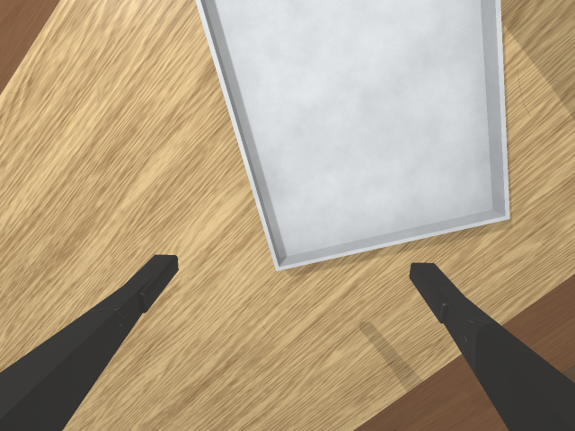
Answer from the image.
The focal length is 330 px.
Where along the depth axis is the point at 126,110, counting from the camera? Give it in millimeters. approximately 327 mm
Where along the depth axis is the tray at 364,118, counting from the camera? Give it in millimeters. approximately 324 mm
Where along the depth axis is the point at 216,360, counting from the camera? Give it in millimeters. approximately 426 mm
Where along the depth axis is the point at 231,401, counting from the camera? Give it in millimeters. approximately 448 mm
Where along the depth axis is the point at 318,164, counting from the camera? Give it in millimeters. approximately 340 mm
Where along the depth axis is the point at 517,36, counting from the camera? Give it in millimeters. approximately 303 mm
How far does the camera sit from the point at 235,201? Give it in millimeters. approximately 356 mm
